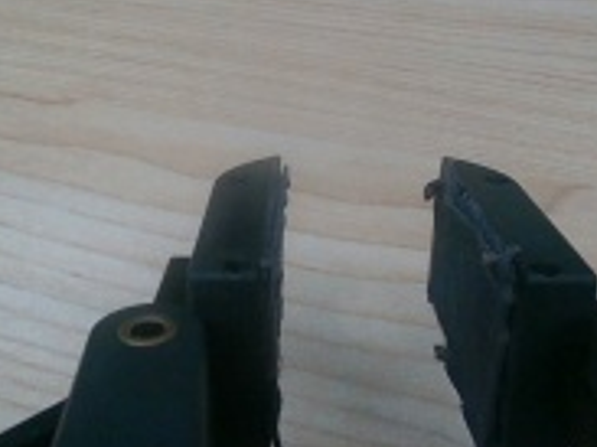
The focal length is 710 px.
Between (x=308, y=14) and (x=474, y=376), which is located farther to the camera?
(x=308, y=14)

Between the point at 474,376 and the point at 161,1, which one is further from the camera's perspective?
the point at 161,1

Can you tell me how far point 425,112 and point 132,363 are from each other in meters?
0.142

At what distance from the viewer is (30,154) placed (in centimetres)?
18.3

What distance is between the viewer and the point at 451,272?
3.81 inches

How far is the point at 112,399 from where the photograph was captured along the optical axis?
63 mm

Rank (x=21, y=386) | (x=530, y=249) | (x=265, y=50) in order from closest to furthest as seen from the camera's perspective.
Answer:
(x=530, y=249) → (x=21, y=386) → (x=265, y=50)

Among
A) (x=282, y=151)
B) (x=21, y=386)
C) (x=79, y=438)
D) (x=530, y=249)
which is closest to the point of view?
(x=79, y=438)

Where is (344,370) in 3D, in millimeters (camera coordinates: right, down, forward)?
(9, 30, 147)

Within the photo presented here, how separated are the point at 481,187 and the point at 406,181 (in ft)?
0.268

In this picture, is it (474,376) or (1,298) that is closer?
(474,376)

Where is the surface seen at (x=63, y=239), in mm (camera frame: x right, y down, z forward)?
(-55, 4, 166)

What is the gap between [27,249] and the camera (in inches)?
6.47

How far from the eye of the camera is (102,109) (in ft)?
0.633

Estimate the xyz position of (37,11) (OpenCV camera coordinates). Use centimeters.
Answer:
(-8.3, -6.7, 22.0)

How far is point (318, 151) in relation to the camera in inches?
7.24

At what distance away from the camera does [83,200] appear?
0.569ft

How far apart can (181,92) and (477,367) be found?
0.445 feet

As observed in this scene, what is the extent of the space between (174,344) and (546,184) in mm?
132

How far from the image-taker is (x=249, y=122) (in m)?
0.190

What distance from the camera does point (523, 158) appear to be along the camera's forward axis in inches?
7.22

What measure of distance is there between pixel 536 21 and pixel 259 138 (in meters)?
0.099

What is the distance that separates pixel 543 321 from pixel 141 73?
0.155 metres
